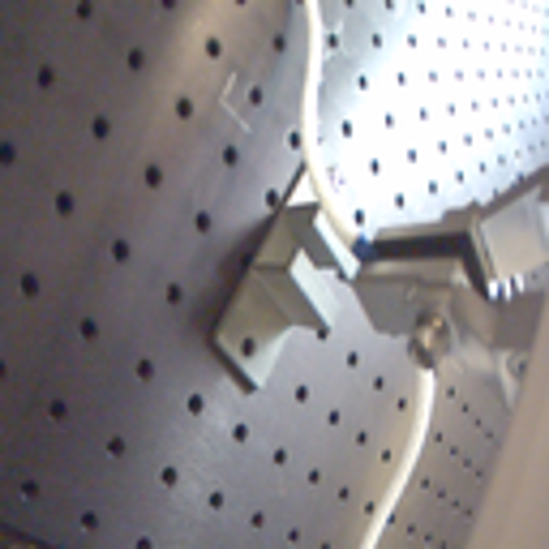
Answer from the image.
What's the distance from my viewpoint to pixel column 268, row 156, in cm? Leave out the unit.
19.2
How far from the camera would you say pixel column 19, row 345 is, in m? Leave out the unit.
0.134
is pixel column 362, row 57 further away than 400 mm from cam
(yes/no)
No
